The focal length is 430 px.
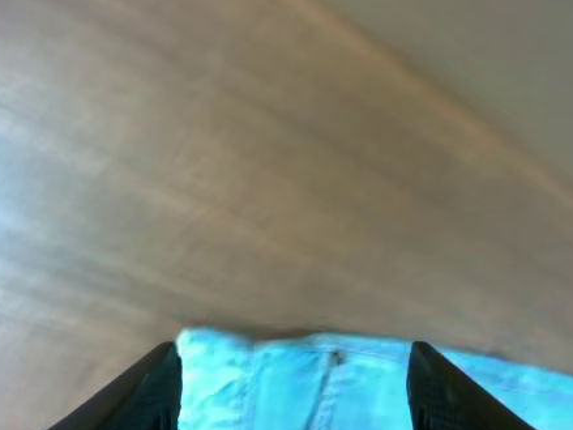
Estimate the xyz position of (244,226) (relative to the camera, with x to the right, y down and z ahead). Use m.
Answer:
(-0.026, 0.007, 0.263)

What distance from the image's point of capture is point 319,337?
0.27 meters

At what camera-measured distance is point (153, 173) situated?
250 mm

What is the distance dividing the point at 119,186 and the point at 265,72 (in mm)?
124

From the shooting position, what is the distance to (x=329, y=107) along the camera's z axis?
304 millimetres

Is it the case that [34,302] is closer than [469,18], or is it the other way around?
[34,302]

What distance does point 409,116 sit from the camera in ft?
1.08

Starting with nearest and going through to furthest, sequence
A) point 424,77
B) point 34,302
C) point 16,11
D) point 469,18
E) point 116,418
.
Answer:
point 116,418, point 34,302, point 16,11, point 469,18, point 424,77

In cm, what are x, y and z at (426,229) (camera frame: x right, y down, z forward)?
(10.4, 1.1, 31.4)

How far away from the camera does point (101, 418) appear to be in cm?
6.2

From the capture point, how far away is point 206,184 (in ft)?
0.85

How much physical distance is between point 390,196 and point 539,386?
0.629 feet

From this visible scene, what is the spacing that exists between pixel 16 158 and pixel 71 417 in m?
0.20

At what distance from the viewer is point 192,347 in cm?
23.8

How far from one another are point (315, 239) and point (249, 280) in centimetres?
5.2

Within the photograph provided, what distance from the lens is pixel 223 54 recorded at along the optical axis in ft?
0.93

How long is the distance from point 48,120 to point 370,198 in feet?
0.67

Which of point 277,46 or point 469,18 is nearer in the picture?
point 469,18

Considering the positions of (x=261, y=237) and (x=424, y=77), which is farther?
(x=424, y=77)

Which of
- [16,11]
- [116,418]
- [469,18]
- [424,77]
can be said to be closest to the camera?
[116,418]

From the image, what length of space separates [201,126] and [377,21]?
150 millimetres

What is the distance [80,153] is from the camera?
0.780ft

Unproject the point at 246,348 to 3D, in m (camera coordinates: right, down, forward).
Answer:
(-0.024, 0.078, 0.249)
